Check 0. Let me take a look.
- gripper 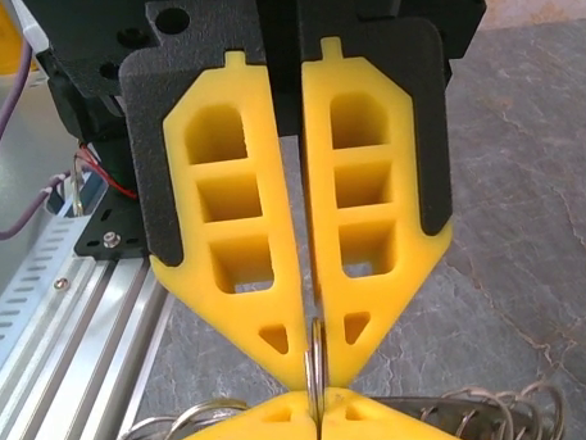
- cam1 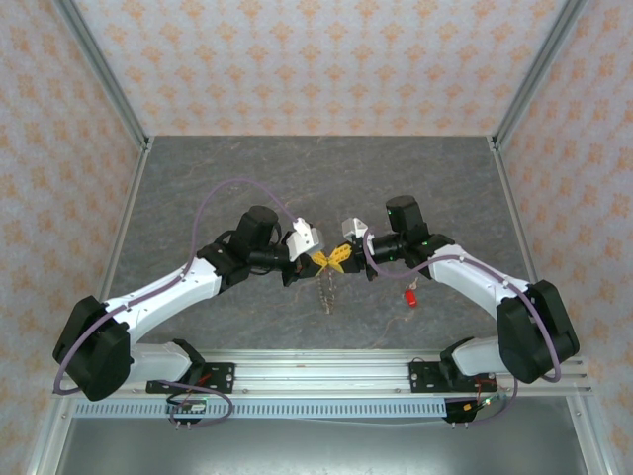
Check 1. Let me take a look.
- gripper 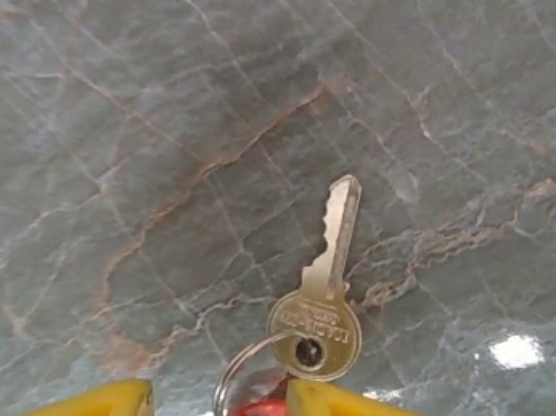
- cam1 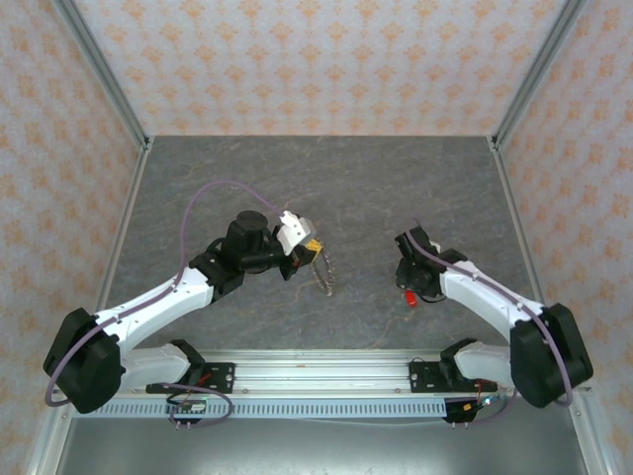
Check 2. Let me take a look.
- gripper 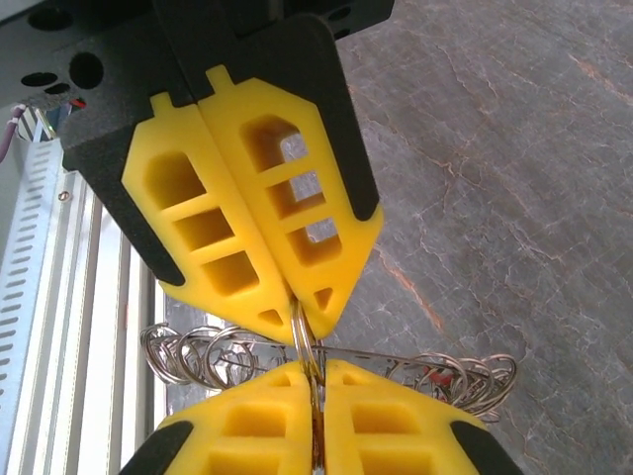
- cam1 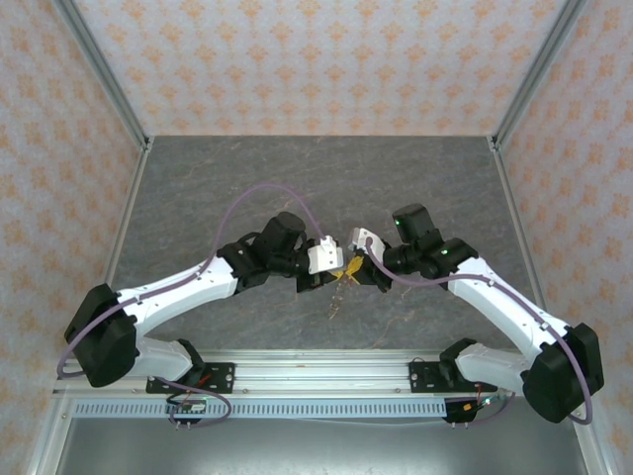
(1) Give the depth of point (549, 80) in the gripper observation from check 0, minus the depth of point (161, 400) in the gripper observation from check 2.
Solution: 22.3cm
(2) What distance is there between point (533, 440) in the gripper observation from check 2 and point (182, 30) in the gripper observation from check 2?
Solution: approximately 26.2cm
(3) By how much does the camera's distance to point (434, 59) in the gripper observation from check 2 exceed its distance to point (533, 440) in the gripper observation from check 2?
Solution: approximately 15.4cm
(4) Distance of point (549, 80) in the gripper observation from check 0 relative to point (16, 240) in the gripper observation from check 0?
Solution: approximately 52.7cm
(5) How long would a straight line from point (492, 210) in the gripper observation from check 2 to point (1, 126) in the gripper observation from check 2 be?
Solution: approximately 50.6cm
